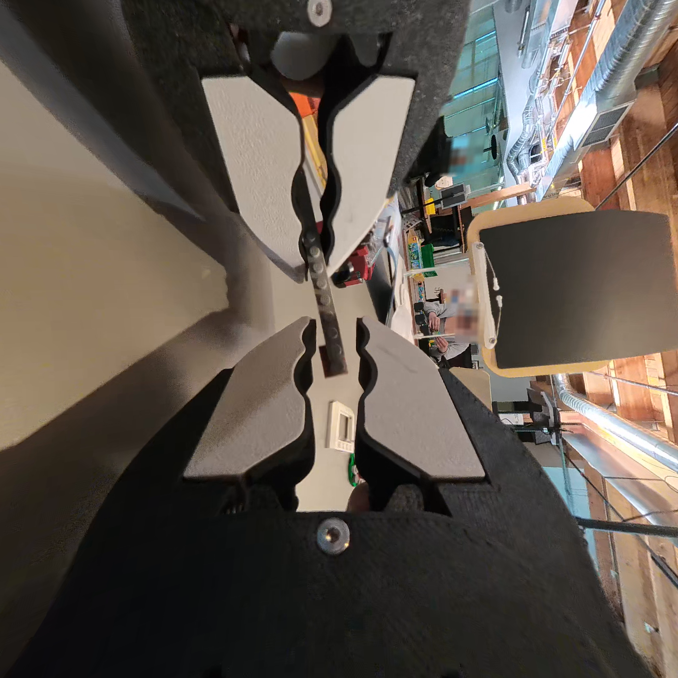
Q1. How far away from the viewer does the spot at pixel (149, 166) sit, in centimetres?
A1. Approx. 11.9 centimetres.

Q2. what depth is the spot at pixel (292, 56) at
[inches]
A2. Approx. 3.9 inches.

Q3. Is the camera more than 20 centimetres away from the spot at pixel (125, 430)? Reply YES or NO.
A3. NO.

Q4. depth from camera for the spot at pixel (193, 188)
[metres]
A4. Approx. 0.138 metres.

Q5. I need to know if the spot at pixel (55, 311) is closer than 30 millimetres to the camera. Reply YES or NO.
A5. NO.

